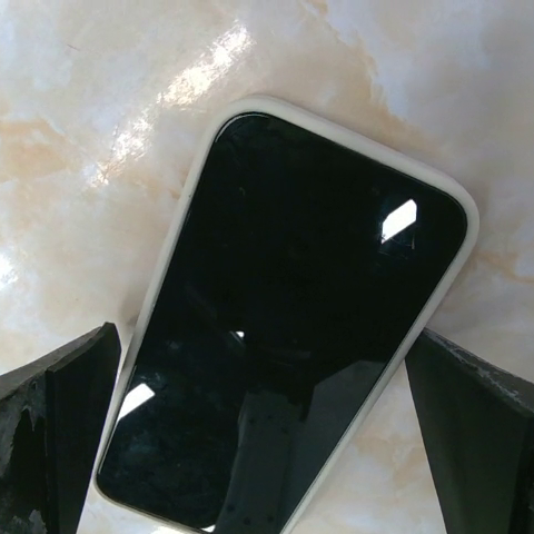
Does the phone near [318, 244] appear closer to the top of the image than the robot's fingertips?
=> Yes.
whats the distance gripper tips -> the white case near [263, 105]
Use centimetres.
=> The separation between the fingertips and the white case near [263, 105] measures 6.8 centimetres.
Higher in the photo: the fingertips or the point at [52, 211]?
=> In the photo, the point at [52, 211] appears higher than the fingertips.
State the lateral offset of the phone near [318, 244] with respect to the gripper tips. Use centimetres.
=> Seen from the wrist camera, the phone near [318, 244] is offset from the fingertips by 1.6 centimetres to the right.
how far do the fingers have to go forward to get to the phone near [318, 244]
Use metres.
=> Ignoring sideways offset, the phone near [318, 244] is ahead of the fingertips along the tool axis by 0.010 metres.
